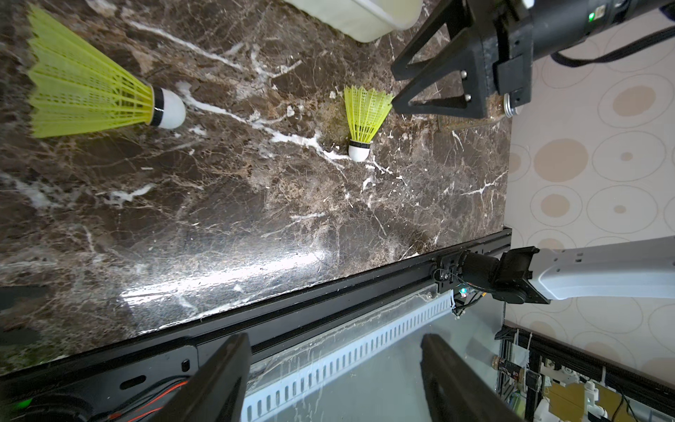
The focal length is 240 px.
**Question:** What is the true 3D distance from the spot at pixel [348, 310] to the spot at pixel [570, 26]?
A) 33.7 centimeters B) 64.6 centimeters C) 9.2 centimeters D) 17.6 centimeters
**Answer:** A

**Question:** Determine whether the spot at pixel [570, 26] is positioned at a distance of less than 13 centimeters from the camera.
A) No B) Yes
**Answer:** A

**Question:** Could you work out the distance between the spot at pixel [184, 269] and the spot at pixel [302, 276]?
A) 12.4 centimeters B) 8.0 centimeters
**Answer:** A

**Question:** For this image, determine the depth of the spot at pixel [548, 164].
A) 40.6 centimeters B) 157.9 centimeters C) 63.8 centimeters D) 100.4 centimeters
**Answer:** C

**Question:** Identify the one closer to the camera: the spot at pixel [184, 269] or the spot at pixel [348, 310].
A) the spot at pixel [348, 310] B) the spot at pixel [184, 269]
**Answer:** B

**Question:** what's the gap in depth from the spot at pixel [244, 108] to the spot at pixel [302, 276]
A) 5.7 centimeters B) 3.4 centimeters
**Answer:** A

